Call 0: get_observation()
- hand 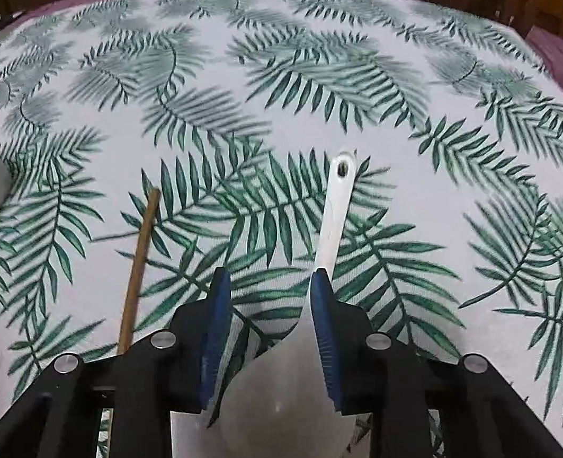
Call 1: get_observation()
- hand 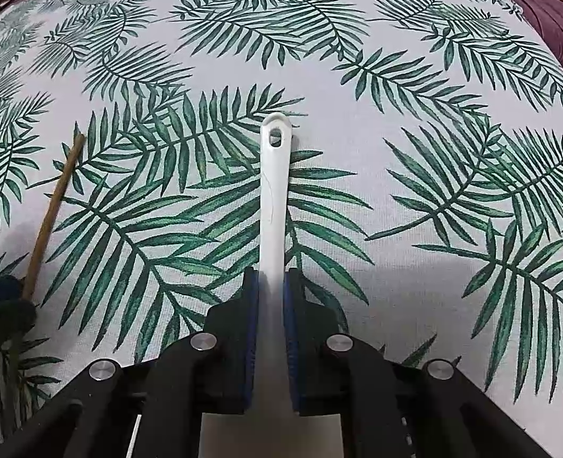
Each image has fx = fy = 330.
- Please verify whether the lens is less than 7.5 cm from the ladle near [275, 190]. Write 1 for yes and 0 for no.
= 0
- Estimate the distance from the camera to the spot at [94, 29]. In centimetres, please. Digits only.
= 27.0
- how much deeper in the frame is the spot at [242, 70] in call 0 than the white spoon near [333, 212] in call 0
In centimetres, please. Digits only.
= 9.2
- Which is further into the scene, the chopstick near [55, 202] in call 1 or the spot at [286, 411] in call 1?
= chopstick near [55, 202] in call 1
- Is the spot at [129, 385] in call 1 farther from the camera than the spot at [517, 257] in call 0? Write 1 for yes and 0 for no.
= 0
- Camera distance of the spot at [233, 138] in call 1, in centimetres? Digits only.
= 17.6
